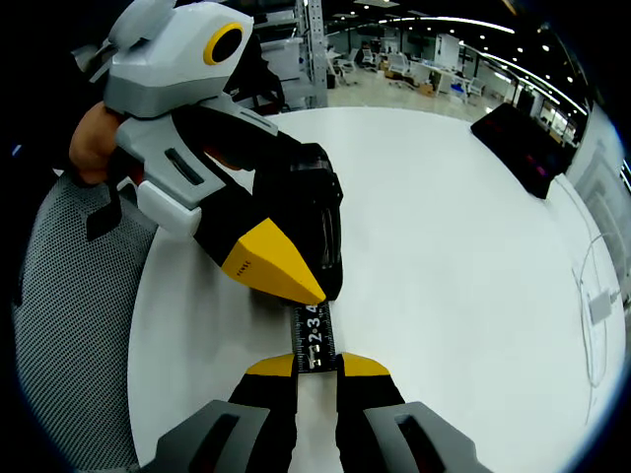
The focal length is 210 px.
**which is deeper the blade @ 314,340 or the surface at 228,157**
surface at 228,157

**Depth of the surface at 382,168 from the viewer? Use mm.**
237

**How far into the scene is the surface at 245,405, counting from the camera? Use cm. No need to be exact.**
6

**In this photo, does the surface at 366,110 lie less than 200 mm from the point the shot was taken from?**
No

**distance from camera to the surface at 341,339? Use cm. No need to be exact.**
14

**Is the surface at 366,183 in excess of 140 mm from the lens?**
Yes

